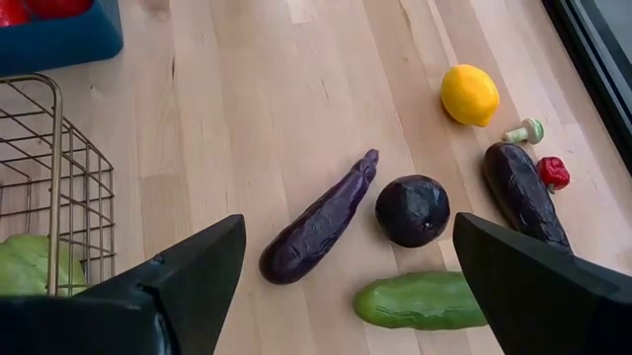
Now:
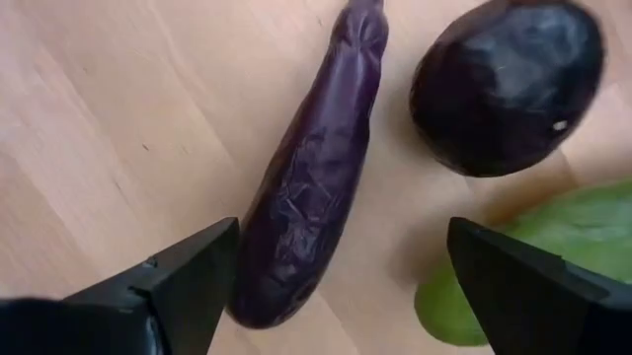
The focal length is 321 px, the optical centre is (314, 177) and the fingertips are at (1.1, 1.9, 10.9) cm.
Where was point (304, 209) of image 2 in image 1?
[318, 229]
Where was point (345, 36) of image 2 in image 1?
[358, 168]
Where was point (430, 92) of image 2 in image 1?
[383, 198]
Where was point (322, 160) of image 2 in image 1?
[332, 212]
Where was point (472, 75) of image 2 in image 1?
[401, 196]
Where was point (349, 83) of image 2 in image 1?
[353, 186]
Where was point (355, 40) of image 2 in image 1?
[361, 171]
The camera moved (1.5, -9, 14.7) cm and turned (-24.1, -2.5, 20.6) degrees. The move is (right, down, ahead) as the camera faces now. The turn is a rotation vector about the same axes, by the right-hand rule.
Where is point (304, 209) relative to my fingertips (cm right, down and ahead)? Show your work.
In image 1: (318, 229)
Lens distortion: small
With the camera's turn undone = (318, 229) rotated by (24.1, 2.5, -20.6) degrees = (326, 87)
Shift in y = 87 - 209 = -122 px
Pixels from centre = 87 - 177 = -90 px
Depth = (focal length × move down - pixels from centre × move ahead) / shift = (321 × (-9) - (-90) × 14.7) / (-122) = (-2889 - (-1323)) / (-122) = -1566 / (-122) = 12.8 cm
Right of the camera = (x - centre x) × depth / focal length = (304 - 314) × 12.8 / 321 = -0.4 cm
Down from the camera = (y - centre y) × depth / focal length = (209 - 177) × 12.8 / 321 = 1.3 cm
From the fingertips = (right, down, depth) - fingertips = (-0.4, 1.3, 12.8) - (1.1, 1.9, 10.9) = (-1.5, -0.6, 1.9) cm
If I closed now, would that point be between the fingertips? no
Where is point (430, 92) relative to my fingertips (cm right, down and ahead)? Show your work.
In image 1: (383, 198)
Lens distortion: small
With the camera's turn undone = (383, 198) rotated by (24.1, 2.5, -20.6) degrees = (381, 28)
Shift in y = 28 - 92 = -64 px
Pixels from centre = 28 - 177 = -149 px
Depth = (focal length × move down - pixels from centre × move ahead) / shift = (321 × (-9) - (-149) × 14.7) / (-64) = (-2889 - (-2190.3)) / (-64) = -698.7 / (-64) = 10.9 cm
Right of the camera = (x - centre x) × depth / focal length = (430 - 314) × 10.9 / 321 = 3.9 cm
Down from the camera = (y - centre y) × depth / focal length = (92 - 177) × 10.9 / 321 = -2.9 cm
From the fingertips = (right, down, depth) - fingertips = (3.9, -2.9, 10.9) - (1.1, 1.9, 10.9) = (2.8, -4.8, 0.0) cm
If I closed now, would that point be between the fingertips? no
